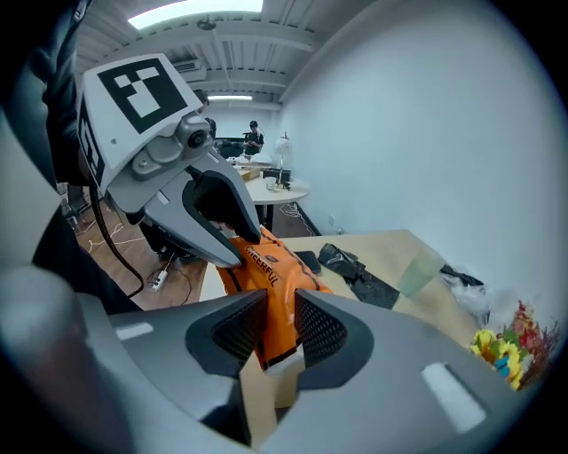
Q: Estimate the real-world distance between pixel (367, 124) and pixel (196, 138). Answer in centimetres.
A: 138.9
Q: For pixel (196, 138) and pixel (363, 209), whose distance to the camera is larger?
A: pixel (363, 209)
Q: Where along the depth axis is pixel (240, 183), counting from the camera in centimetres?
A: 14.6
